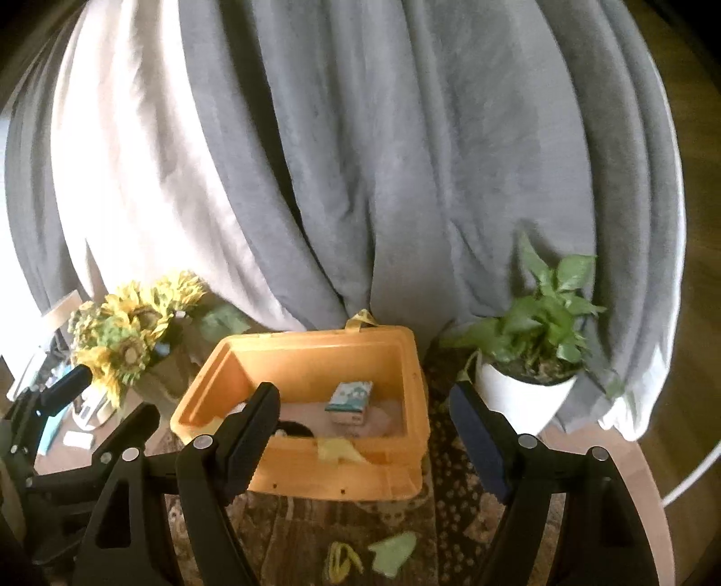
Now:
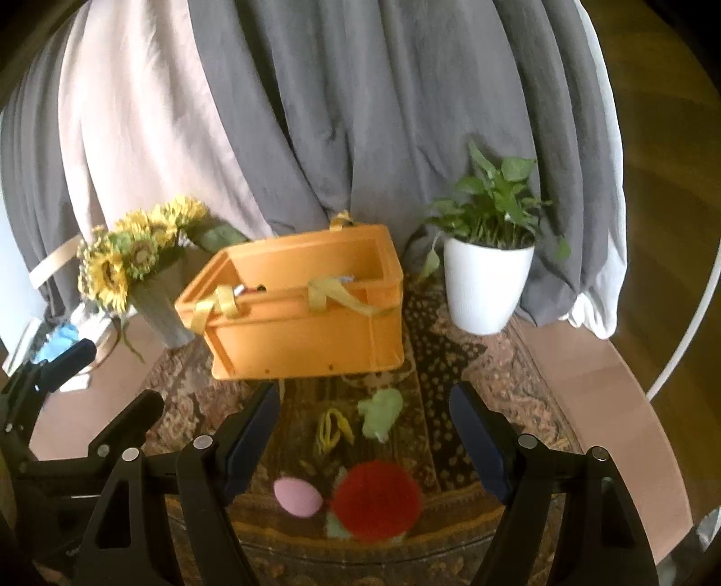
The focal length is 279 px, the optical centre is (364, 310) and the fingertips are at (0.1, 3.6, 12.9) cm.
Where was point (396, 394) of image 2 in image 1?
[410, 538]
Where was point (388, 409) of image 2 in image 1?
[400, 553]
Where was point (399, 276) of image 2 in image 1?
[425, 435]
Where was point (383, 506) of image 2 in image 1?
out of view
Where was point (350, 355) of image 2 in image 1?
[364, 487]
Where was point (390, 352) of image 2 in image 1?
[407, 483]
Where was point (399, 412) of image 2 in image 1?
[410, 553]
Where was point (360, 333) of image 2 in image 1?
[376, 475]
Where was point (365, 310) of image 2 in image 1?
[382, 468]
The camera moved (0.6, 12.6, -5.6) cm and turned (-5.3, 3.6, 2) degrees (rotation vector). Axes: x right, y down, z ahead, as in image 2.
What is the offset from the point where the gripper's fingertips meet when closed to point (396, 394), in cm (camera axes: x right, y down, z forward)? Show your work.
Same point in image 1: (410, 538)
Lens distortion: too large to triangulate
Estimated depth ≈ 29.3 cm
Right of the camera ≈ 3.5 cm
Down from the camera ≈ 9.1 cm
From the fingertips = (right, down, depth) − fingertips = (3.5, 9.1, 29.3) − (0.1, 3.6, 12.9) = (3.4, 5.5, 16.4) cm
Would closing now pinch that exact spot? no
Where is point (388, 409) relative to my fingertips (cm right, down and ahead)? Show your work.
Same point in image 1: (400, 553)
Lens distortion: too large to triangulate
Estimated depth ≈ 28.5 cm
Right of the camera ≈ 2.5 cm
Down from the camera ≈ 10.6 cm
From the fingertips = (right, down, depth) − fingertips = (2.5, 10.6, 28.5) − (0.1, 3.6, 12.9) = (2.4, 7.0, 15.6) cm
Would closing now pinch that exact spot? no
